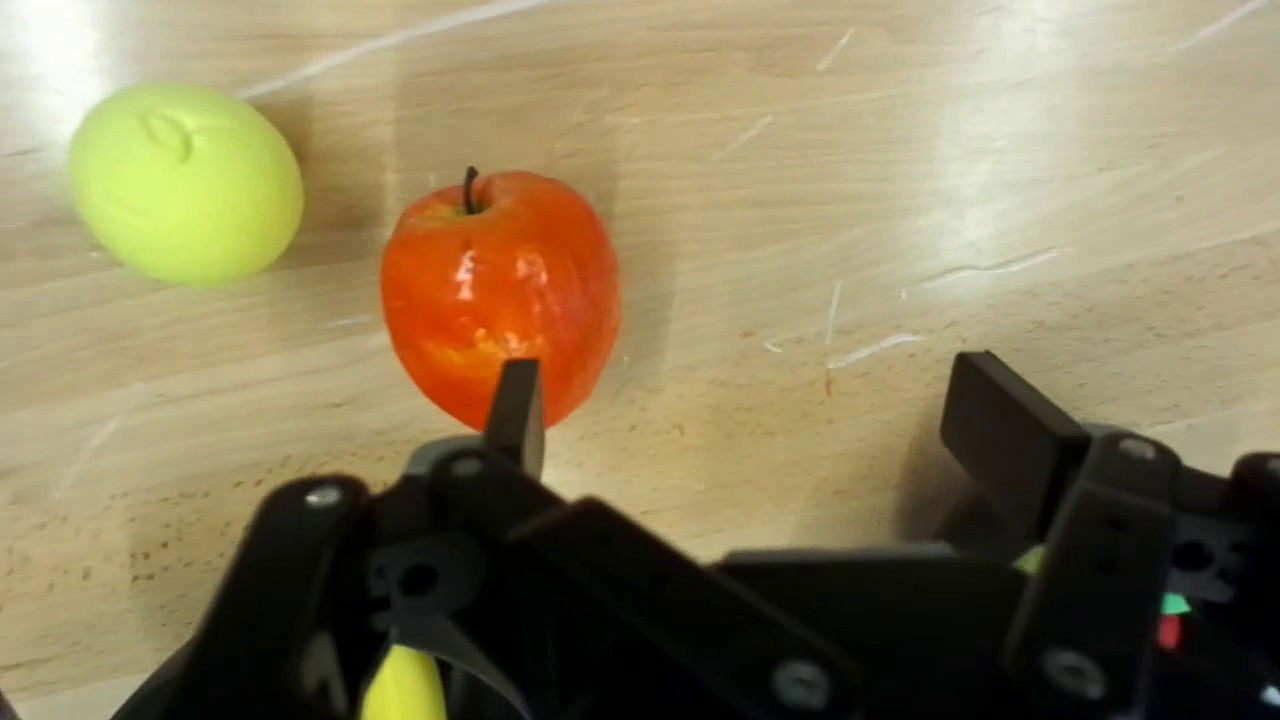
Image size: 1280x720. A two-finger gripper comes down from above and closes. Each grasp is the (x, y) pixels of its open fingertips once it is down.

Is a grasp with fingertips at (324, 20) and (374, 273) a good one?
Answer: No

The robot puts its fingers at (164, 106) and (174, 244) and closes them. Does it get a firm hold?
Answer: No

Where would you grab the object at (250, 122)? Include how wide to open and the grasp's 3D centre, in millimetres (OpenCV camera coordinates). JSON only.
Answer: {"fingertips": [[136, 44], [270, 301]], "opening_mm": 81, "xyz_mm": [-136, -53, 226]}

